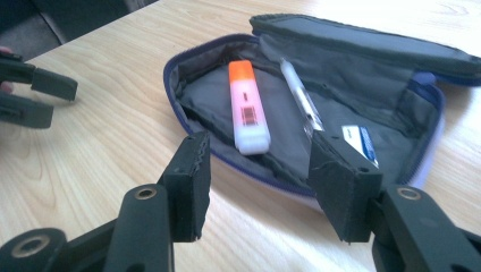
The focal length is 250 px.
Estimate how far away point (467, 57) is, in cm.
19.9
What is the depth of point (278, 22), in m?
0.281
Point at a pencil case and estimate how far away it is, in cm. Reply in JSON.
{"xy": [370, 70], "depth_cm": 20.1}
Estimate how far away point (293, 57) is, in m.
0.248
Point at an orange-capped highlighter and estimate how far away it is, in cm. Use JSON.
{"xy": [251, 129], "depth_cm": 17.7}
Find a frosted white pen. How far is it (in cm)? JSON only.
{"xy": [289, 75], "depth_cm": 22.4}
